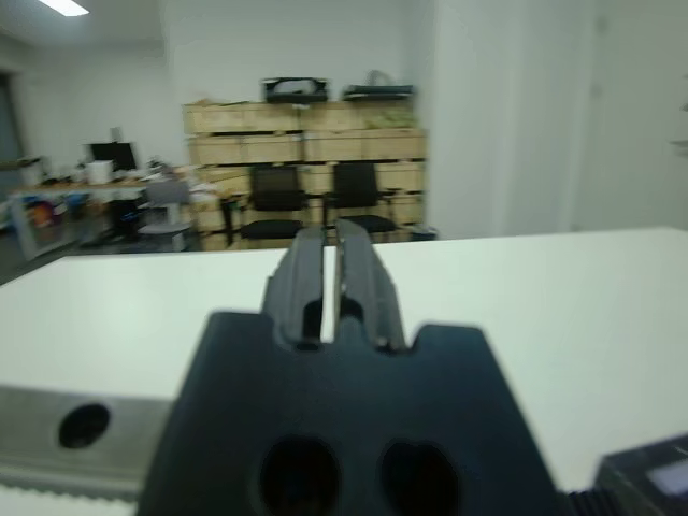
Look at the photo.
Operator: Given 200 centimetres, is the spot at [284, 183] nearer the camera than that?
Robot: no
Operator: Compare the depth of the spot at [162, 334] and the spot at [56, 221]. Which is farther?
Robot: the spot at [56, 221]
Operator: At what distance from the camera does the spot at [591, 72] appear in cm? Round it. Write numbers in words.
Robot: two hundred thirteen centimetres
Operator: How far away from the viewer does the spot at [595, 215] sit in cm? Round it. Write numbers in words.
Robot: two hundred twenty-seven centimetres
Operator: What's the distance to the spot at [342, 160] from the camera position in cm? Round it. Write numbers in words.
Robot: two hundred fifty-nine centimetres
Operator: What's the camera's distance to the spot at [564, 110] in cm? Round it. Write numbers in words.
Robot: two hundred twenty-five centimetres
